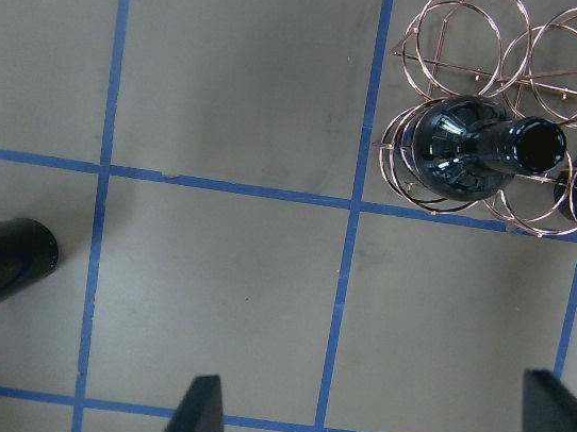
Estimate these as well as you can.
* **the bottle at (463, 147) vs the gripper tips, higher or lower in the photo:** higher
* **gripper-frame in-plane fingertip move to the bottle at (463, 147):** 7.0 cm to the right; 7.4 cm up
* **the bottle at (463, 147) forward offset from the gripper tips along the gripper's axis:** 15.8 cm
